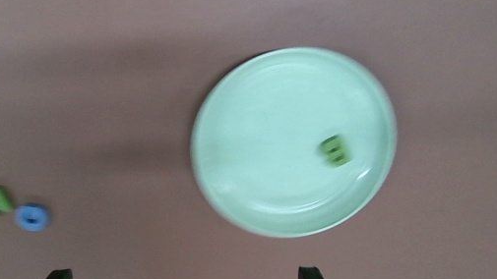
Let's figure out how wide the mint green plate seen at (294, 134) is.
Answer:
about 20.5 centimeters
Find the depth of the mint green plate seen at (294, 134).
Answer:
about 39.6 centimeters
